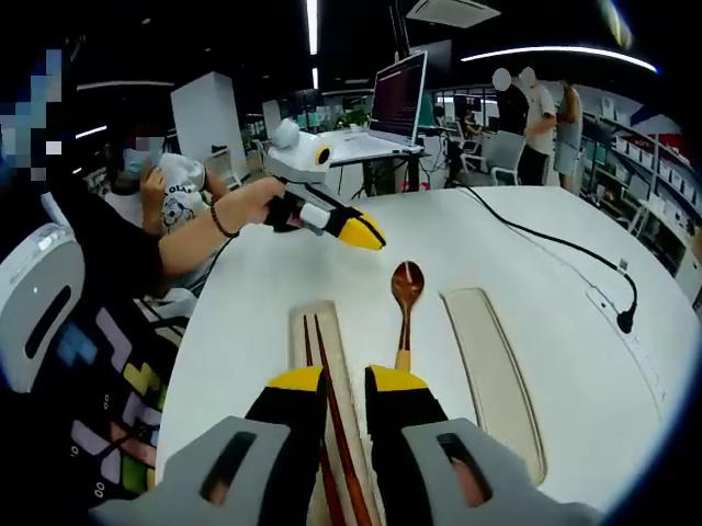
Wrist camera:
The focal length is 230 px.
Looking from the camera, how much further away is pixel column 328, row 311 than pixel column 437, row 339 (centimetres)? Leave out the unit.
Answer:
4.3
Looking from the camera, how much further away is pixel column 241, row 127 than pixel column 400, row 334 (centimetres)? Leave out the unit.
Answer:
405.2
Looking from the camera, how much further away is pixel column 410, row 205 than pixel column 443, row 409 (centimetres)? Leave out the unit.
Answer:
32.9
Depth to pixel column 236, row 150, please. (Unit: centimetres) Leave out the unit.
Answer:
421.6
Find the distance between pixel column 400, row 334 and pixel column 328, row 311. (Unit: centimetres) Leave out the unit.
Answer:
8.3
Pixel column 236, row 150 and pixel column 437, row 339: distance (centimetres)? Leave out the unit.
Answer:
539.7
